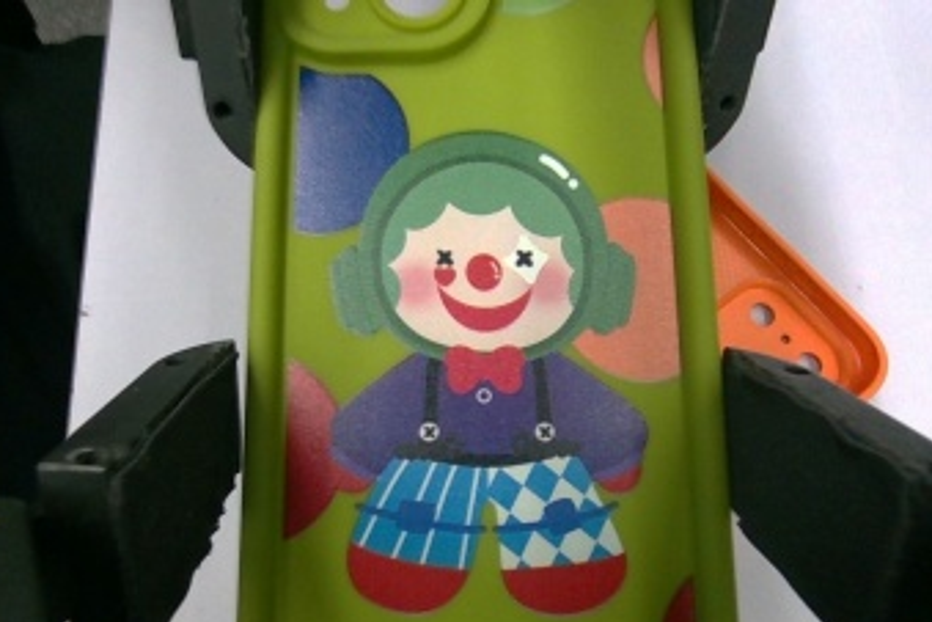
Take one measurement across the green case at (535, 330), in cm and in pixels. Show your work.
Physical size ≈ 6.5 cm
Edge pixels: (251, 330), (716, 330)
Size in pixels = 716 - 251 = 465 px
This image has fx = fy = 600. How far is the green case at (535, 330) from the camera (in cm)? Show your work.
Distance from the camera = focal length × physical size / size in pixels = 600 × 6.5 / 465 = 8.4 cm
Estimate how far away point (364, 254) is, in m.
0.09
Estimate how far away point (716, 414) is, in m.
0.08
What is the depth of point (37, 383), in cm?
25.4
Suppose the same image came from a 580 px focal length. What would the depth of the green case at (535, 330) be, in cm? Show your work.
Distance from the camera = focal length × physical size / size in pixels = 580 × 6.5 / 465 = 8.1 cm
